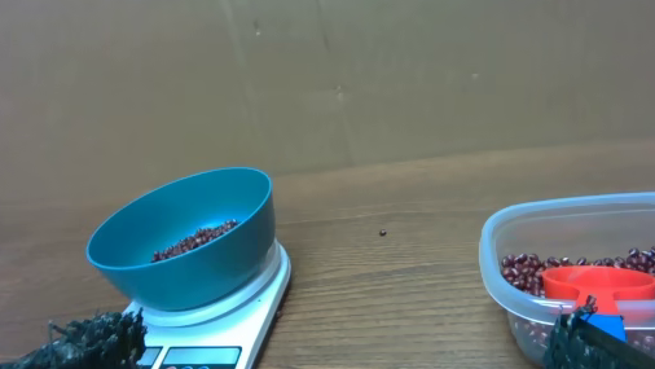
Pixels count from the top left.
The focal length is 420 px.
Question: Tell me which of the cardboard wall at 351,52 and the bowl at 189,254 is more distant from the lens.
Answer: The cardboard wall

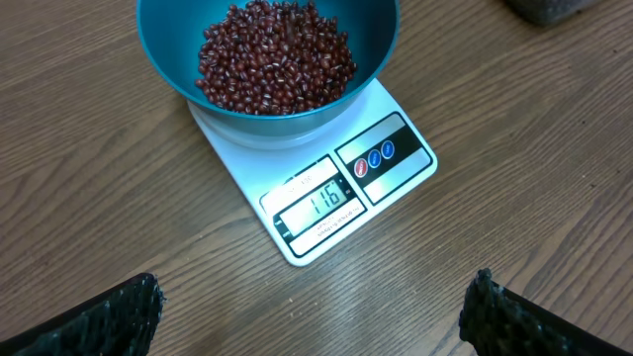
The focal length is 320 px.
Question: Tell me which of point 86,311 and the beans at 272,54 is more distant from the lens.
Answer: The beans at 272,54

